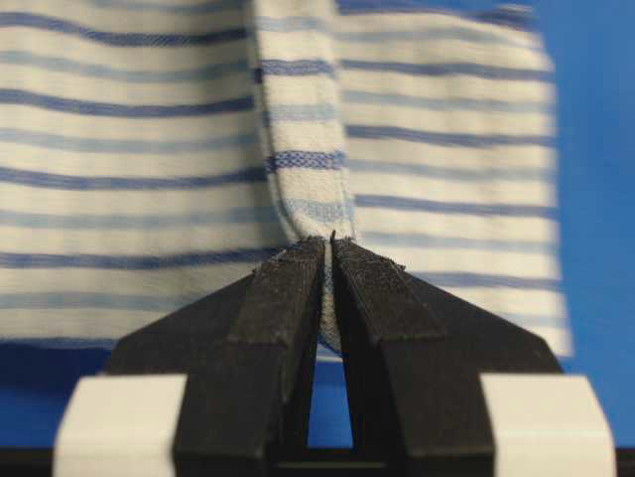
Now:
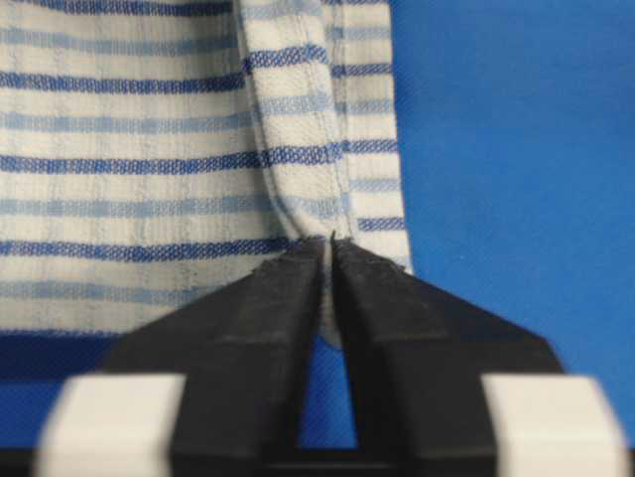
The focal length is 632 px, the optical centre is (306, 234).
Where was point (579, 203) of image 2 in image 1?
out of view
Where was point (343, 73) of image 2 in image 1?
[496, 141]
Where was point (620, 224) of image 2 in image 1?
out of view
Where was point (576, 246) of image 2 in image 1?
out of view
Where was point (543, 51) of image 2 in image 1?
out of view
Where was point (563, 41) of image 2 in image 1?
out of view
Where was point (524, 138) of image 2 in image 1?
out of view
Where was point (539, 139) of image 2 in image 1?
out of view
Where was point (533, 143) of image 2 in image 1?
out of view
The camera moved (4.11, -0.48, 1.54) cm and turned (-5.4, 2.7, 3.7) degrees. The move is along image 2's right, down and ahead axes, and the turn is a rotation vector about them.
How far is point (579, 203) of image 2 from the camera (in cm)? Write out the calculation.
In image 1: out of view, so can't triangulate
Depth ≈ 21.6 cm
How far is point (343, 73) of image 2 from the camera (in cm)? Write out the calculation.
In image 1: (496, 141)
Lens distortion: small
Corrected for the turn = (496, 141) rotated by (5.4, -2.7, -3.7) degrees = (459, 69)
Parallax in x = 459 - 343 = 116 px
Pixels from centre = 459 - 306 = 153 px
Depth = (focal length × move right - pixels from centre × move ahead) / parallax = (632 × 4.11 - 153 × 1.54) / 116 = (2597.52 - 235.62) / 116 = 2361.9 / 116 = 20.4 cm
